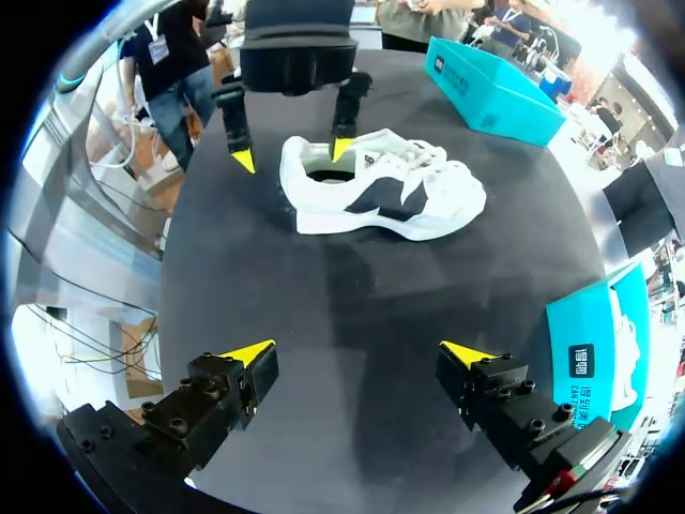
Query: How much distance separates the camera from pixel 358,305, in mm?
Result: About 279 mm.
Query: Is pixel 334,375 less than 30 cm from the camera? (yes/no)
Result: Yes.
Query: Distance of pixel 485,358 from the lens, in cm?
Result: About 7.7 cm.
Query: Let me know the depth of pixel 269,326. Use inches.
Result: About 10.5 in.
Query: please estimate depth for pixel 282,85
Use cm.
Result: About 8.1 cm.
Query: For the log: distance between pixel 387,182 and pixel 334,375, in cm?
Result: About 23.5 cm.
